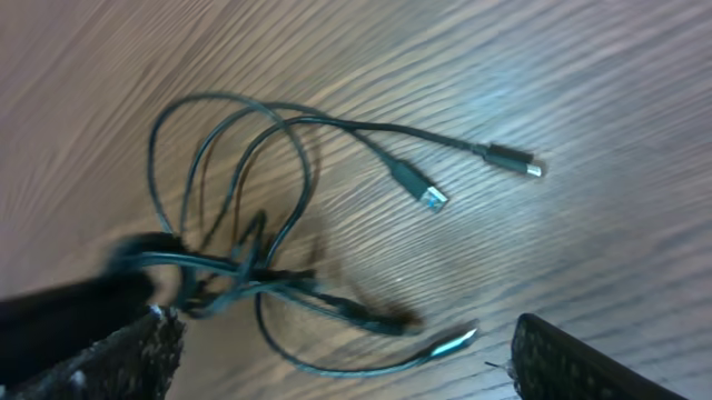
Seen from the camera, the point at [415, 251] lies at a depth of 234 mm.
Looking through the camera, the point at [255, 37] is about 283 mm away.
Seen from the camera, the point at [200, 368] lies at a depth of 318 mm.
